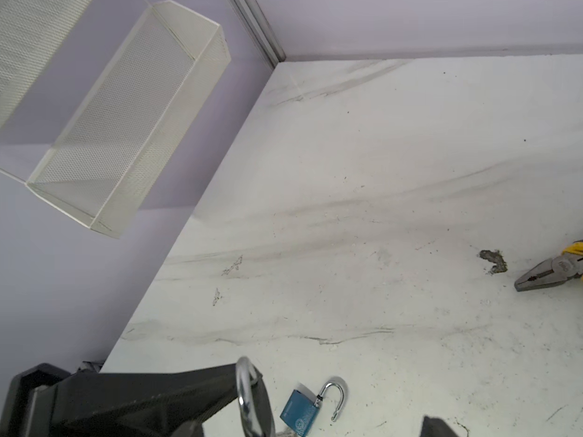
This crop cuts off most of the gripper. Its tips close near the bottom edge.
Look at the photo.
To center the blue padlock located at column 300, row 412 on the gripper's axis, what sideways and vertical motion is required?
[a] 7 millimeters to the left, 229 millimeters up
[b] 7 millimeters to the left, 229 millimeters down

b

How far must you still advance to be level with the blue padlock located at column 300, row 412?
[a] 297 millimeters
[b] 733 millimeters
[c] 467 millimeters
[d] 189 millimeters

d

